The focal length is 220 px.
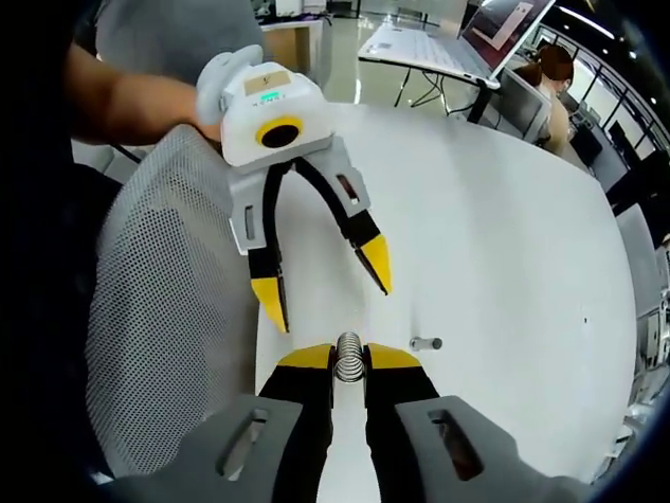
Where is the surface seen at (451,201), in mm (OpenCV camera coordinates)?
(180, -77, 307)

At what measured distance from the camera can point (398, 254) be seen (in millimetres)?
273

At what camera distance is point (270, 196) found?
163mm

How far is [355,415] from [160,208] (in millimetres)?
286

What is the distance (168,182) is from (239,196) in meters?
0.09

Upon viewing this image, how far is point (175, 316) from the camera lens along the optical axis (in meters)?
0.17

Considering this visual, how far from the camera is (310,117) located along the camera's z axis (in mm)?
110

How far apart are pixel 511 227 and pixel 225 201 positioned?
1.408ft

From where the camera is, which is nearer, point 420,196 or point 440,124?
point 420,196

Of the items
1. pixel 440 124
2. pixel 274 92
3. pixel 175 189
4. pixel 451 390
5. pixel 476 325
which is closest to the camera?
pixel 274 92

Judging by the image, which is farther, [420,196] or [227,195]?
[420,196]

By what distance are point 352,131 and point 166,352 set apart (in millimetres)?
429

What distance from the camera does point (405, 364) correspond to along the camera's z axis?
81 millimetres

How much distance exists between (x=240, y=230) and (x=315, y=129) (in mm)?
89

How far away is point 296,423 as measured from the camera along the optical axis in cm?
4.9

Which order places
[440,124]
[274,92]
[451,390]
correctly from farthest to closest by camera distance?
[440,124] → [451,390] → [274,92]

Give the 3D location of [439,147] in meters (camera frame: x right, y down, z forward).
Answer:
(0.198, -0.197, 0.359)

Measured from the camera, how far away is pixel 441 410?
4.8 centimetres

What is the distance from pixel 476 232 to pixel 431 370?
0.21 meters

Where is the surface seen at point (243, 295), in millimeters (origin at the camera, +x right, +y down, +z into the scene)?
(-113, 55, 258)

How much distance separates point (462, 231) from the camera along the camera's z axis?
0.940 feet

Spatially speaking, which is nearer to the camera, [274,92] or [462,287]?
[274,92]

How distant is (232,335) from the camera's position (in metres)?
0.23
